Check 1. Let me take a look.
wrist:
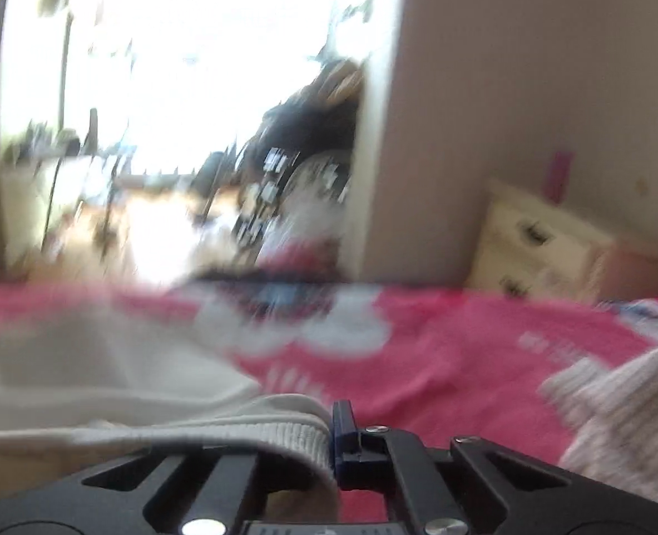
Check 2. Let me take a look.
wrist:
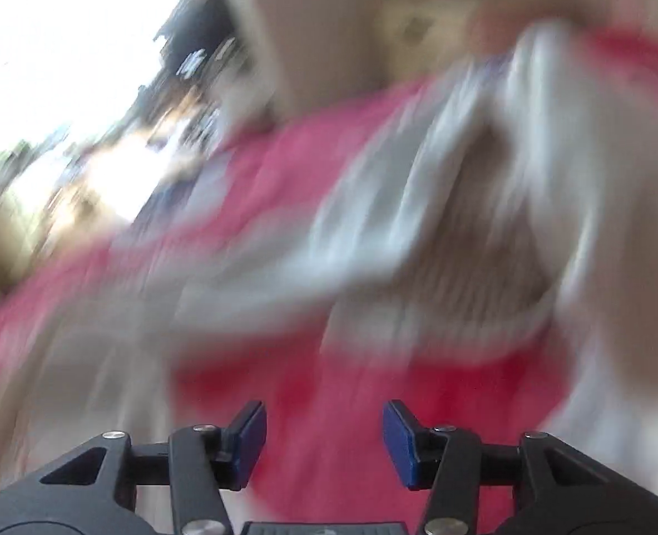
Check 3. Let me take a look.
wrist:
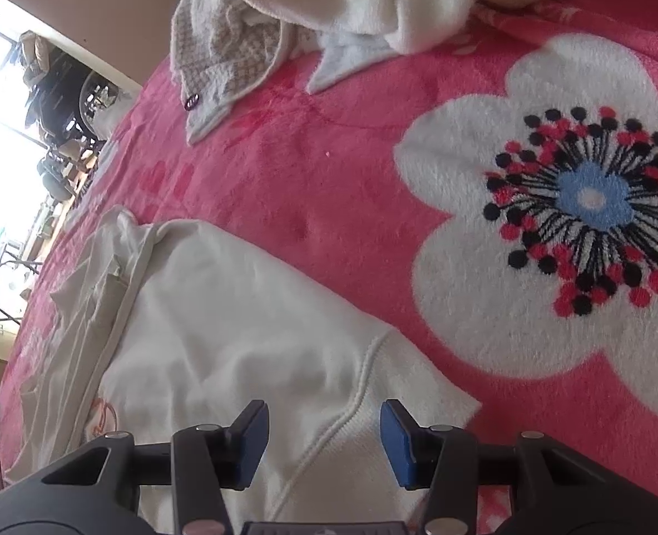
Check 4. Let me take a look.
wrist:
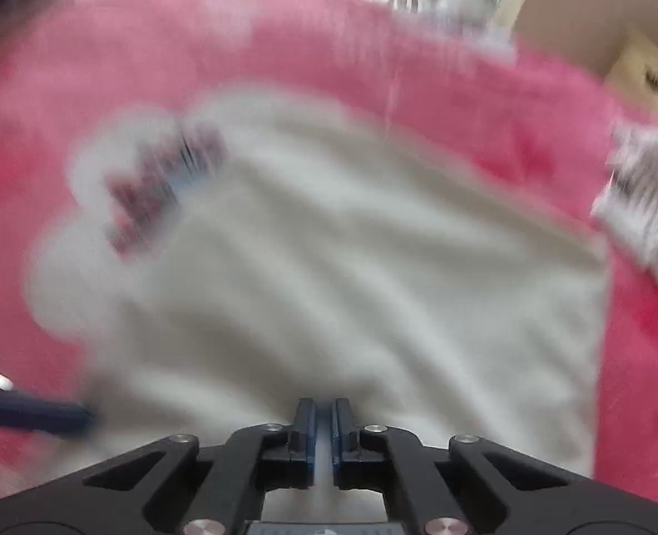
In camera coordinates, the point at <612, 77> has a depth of 1.1 m.
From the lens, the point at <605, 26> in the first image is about 1.1 m away.
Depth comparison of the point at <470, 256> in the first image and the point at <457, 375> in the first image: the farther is the point at <470, 256> in the first image.
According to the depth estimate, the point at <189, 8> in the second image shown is 1.5 m from the camera.
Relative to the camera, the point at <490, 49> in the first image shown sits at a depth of 1.3 m.
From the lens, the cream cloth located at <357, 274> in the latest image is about 0.2 m away.
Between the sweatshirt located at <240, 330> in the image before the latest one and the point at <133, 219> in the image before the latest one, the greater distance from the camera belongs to the point at <133, 219> in the image before the latest one.
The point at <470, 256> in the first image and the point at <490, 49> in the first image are 0.8 m apart.
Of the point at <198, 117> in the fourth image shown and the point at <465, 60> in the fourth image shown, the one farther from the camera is the point at <465, 60> in the fourth image shown.
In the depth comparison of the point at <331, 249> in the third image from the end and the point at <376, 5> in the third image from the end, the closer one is the point at <331, 249> in the third image from the end.
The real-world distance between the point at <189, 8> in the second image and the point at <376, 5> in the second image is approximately 0.9 m.
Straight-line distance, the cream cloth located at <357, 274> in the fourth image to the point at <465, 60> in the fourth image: 0.4 m.
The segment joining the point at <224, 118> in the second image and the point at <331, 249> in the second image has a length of 1.5 m.
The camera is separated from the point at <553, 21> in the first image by 1.2 m.
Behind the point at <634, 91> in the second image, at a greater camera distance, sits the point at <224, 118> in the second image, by 1.5 m.
